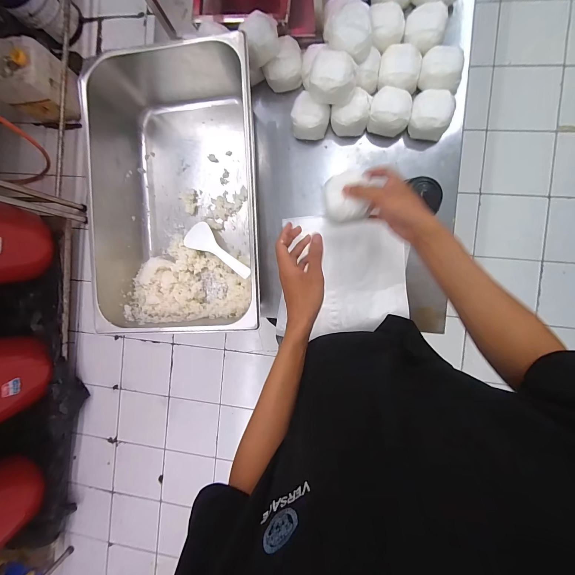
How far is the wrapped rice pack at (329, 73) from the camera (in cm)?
54.2
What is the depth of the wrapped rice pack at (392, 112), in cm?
57.0
